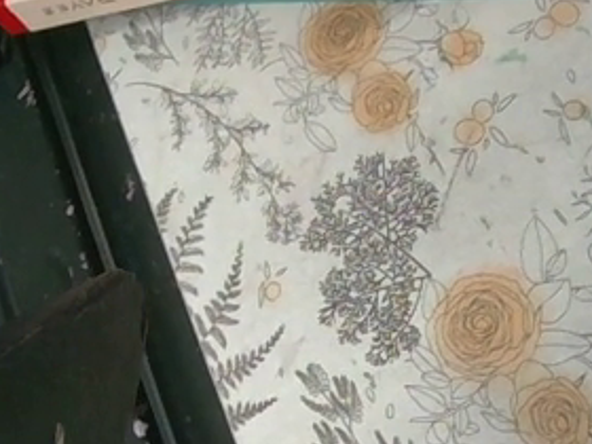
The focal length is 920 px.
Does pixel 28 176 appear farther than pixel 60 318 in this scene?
Yes

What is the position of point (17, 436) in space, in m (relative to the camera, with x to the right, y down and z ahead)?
(-0.030, 0.024, 0.107)

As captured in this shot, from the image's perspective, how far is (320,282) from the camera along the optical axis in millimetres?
368

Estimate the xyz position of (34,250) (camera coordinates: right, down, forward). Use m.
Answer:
(-0.119, 0.013, 0.444)

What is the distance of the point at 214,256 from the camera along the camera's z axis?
0.40 m

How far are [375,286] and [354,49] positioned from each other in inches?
4.23

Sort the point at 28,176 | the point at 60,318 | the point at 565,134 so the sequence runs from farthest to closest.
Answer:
the point at 28,176
the point at 565,134
the point at 60,318

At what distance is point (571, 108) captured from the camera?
1.110ft

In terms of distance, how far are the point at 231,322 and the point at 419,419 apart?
3.63 inches

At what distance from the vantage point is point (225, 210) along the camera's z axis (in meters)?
0.40

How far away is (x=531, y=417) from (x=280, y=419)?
0.324 feet

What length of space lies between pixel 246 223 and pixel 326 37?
3.53 inches

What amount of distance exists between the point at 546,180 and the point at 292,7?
0.15 metres

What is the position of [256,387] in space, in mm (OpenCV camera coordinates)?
(-14, 65, 367)

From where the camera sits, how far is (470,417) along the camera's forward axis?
12.68 inches

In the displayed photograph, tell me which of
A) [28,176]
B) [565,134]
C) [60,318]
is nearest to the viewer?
[60,318]

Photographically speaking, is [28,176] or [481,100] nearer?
[481,100]

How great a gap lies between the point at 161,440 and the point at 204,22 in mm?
193

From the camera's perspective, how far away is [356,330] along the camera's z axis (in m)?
0.35

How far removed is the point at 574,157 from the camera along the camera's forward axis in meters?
0.33

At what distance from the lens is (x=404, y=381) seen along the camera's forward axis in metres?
0.34

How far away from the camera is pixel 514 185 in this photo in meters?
0.34
